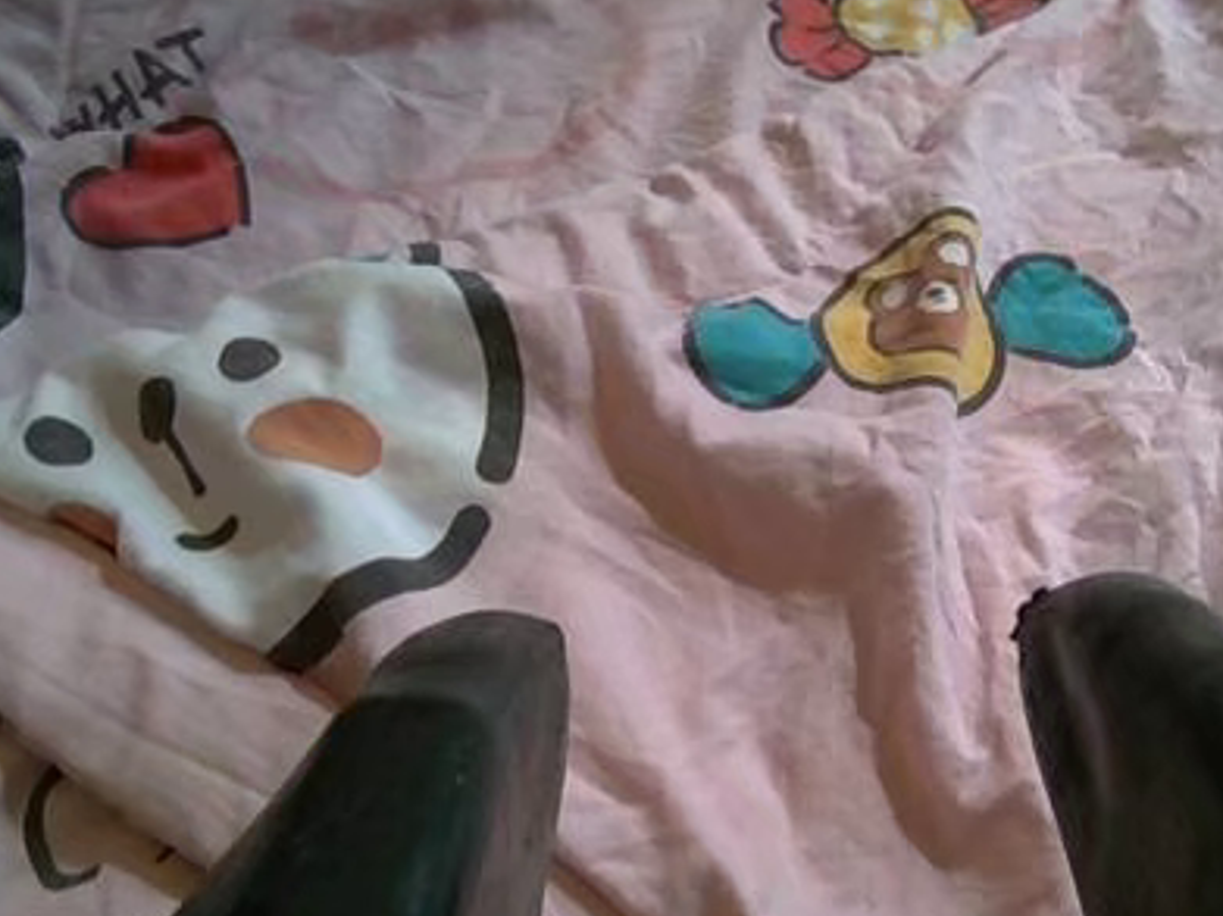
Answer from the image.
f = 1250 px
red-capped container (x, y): Can't see any red-capped container.
distance from camera to the red heart: 45.9 centimetres.
